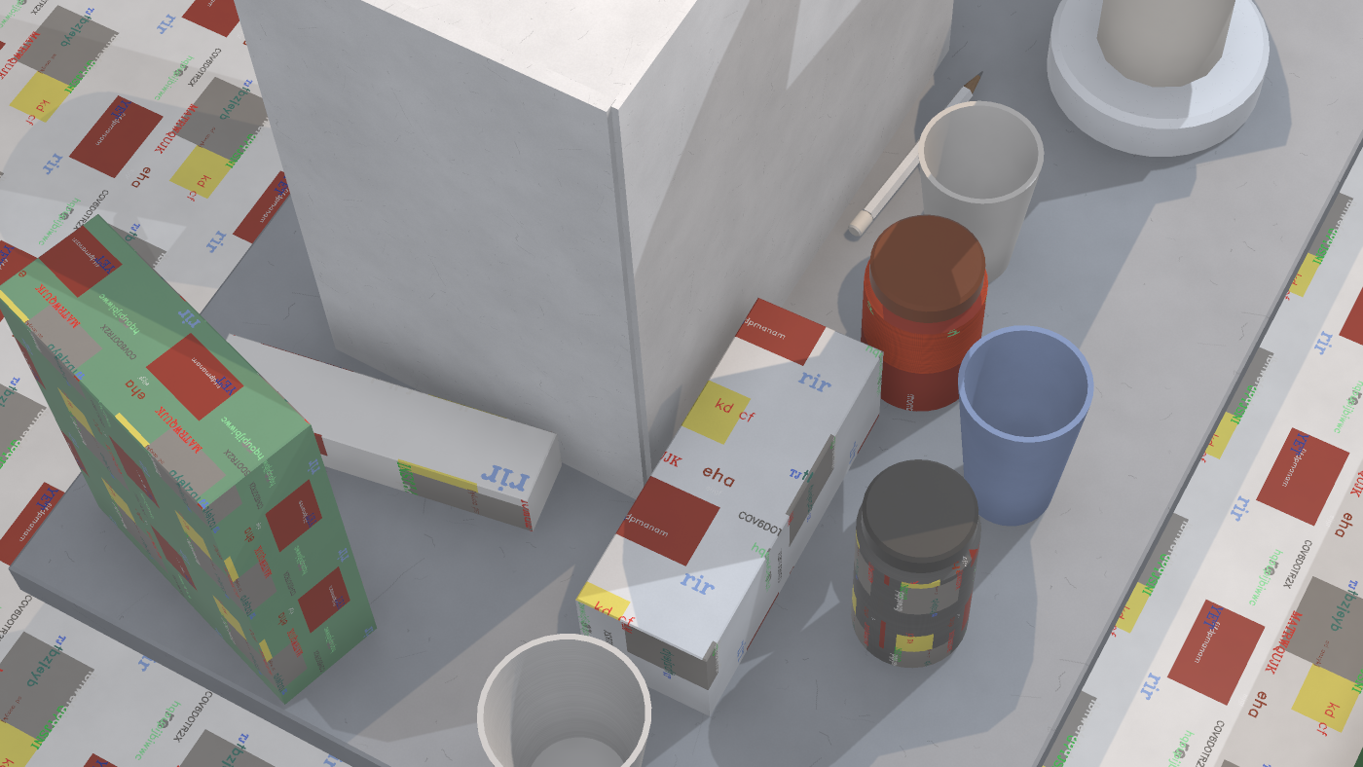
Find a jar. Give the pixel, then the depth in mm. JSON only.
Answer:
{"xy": [914, 563], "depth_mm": 1210}

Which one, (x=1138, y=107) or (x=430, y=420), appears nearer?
(x=430, y=420)

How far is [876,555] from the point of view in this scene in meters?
1.22

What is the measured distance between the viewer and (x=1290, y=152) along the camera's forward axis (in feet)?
4.81

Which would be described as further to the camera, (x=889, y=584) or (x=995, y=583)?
(x=995, y=583)

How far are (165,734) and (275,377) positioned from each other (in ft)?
2.65

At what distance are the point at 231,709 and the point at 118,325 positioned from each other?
38.73 inches

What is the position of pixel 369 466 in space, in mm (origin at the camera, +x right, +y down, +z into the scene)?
(-165, 44, 1364)

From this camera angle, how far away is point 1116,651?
2108 mm

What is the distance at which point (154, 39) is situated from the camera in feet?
8.06

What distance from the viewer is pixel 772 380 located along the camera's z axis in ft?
4.34

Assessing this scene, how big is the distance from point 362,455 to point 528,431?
0.290 feet

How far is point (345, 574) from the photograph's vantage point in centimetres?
126.9

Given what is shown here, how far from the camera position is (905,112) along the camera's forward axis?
4.869ft

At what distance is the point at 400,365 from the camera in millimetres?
1392

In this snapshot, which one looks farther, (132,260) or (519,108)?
(132,260)

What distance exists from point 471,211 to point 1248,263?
0.47 meters

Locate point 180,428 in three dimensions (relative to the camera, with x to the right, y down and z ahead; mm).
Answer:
(-223, 20, 1148)
